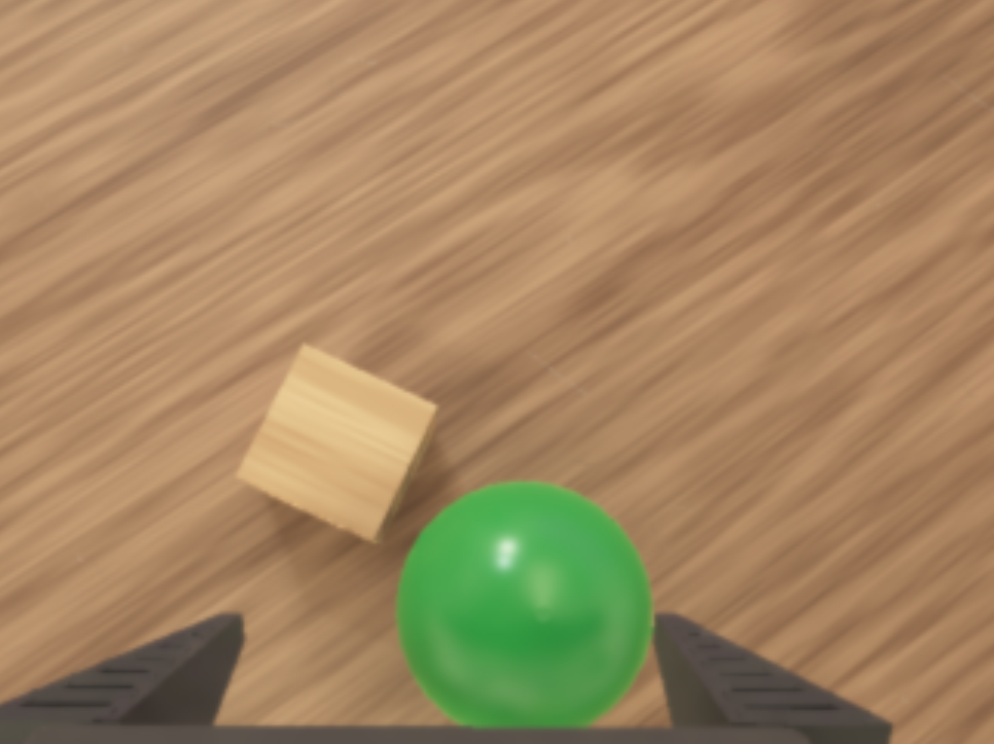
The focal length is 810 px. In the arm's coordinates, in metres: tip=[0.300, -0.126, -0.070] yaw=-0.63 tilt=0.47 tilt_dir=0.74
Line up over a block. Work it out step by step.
Block: pixel (341, 446)
Spot straight below the gripper: (446, 625)
Gap right in the picture ~ -0.023 m
Gap up in the picture ~ 0.038 m
Picture right, in the arm's axes = (cos(yaw), sin(yaw)) = (cos(-0.63), sin(-0.63)) = (0.808, -0.589)
Picture up, in the arm's axes = (-sin(yaw), cos(yaw)) = (0.589, 0.808)
Move = gap right * picture right + gap up * picture up = -0.023 * (0.808, -0.589) + 0.038 * (0.589, 0.808) = (0.004, 0.044) m
New position = tip + move = (0.300, -0.126) + (0.004, 0.044) = (0.304, -0.082) m
Length of the move = sqrt(0.004**2 + 0.044**2) = 0.044 m
Lined up to begin with (within 0.02 m)? 0.044 >= 0.02, so no
